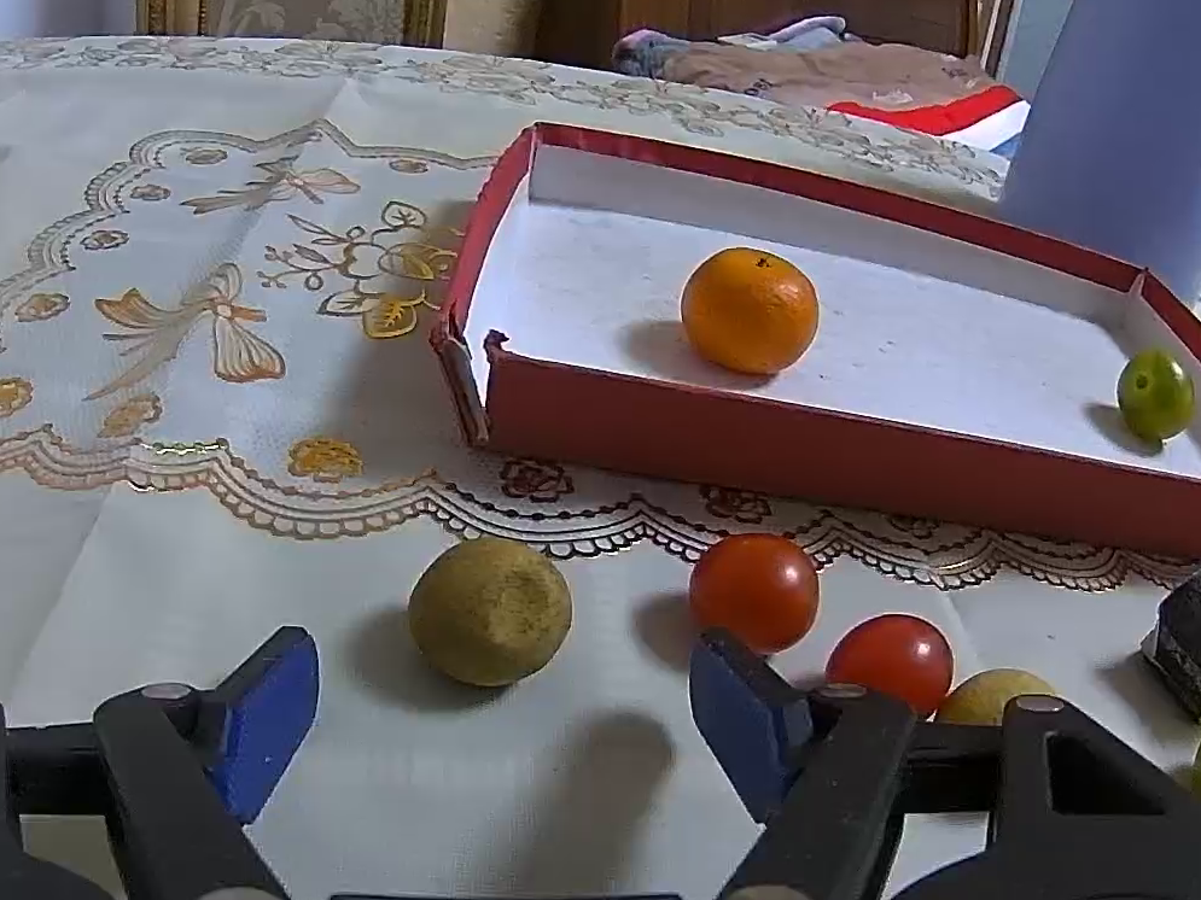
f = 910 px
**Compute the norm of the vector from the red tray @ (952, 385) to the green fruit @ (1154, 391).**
Approximately 8.5 centimeters.

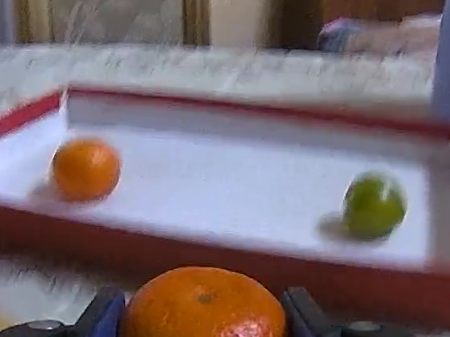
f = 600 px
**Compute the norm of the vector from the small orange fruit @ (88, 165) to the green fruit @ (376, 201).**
Approximately 16.7 centimeters.

